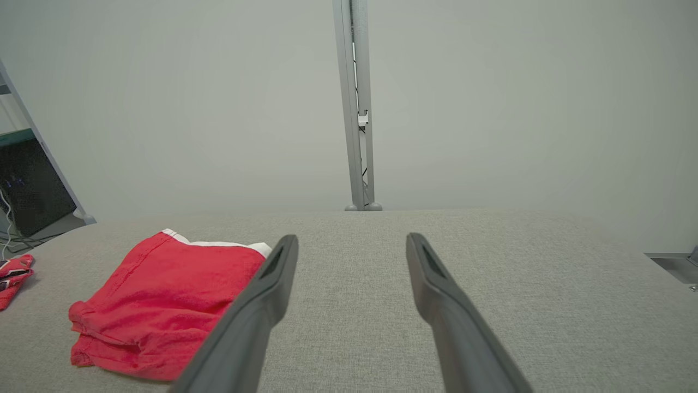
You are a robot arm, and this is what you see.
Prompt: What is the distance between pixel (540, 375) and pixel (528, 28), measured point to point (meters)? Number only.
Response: 0.669

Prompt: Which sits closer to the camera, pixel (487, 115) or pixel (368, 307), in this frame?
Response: pixel (368, 307)

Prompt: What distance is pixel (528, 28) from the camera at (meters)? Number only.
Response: 0.553

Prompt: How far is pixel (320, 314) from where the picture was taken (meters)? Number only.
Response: 0.278

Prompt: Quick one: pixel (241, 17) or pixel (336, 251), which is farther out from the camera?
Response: pixel (241, 17)

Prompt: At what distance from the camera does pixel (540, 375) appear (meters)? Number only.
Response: 0.209

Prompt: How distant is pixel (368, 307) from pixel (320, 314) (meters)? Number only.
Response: 0.050

